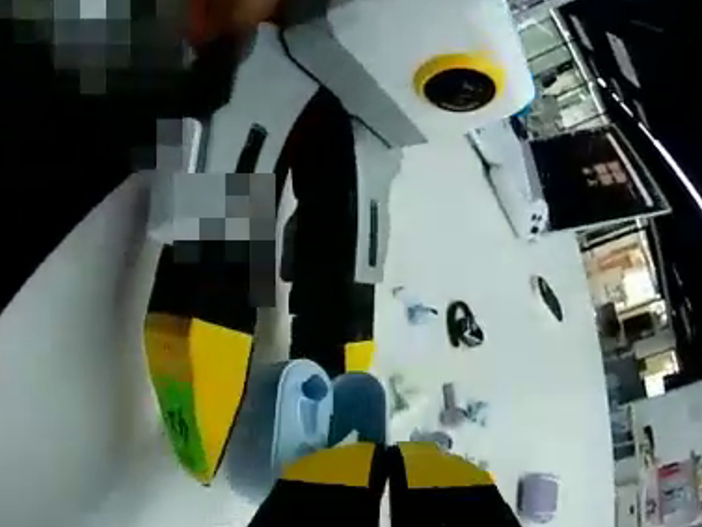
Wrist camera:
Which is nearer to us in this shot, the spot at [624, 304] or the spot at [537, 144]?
The spot at [537, 144].

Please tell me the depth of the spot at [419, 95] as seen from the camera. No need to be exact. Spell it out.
One hundred thirteen millimetres.

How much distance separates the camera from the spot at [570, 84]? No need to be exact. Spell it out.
Five thousand sixty-six millimetres.

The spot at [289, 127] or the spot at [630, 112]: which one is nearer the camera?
The spot at [289, 127].

